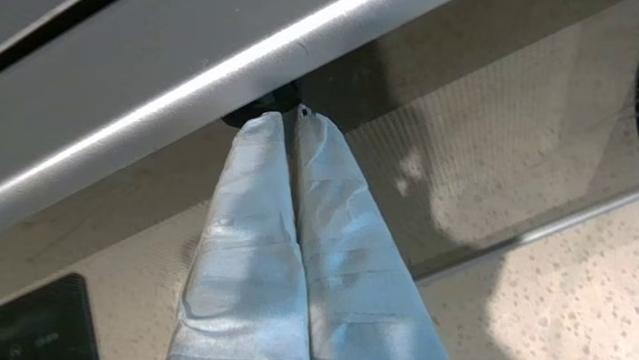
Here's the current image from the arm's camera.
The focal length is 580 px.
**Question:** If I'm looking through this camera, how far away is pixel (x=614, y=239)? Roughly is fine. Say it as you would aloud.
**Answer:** Thirty-four centimetres

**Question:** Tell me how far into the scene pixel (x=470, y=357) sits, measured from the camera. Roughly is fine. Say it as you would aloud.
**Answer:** Thirty-four centimetres

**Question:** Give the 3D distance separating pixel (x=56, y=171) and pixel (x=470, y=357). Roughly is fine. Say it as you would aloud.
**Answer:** Twenty-nine centimetres

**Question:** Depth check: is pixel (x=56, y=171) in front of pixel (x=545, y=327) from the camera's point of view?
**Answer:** Yes

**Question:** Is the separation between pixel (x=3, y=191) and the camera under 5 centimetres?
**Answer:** No

